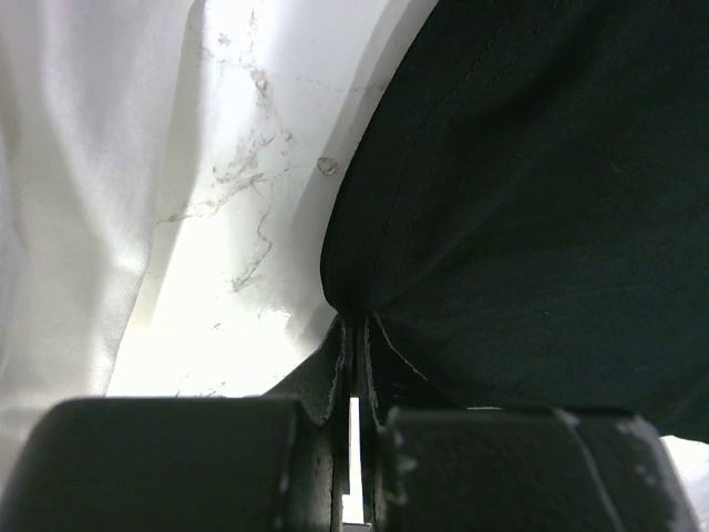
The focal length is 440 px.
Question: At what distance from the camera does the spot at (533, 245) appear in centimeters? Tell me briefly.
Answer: Looks like 14.6 cm.

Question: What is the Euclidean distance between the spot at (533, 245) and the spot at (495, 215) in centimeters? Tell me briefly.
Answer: Straight line: 2.1 cm.

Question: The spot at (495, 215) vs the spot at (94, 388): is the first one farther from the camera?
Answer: yep

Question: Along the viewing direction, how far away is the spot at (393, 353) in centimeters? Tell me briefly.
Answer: It's about 11.3 cm away.

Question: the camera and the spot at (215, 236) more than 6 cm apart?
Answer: yep

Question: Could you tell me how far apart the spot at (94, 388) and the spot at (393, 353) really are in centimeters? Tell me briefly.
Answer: Just about 7.3 cm.

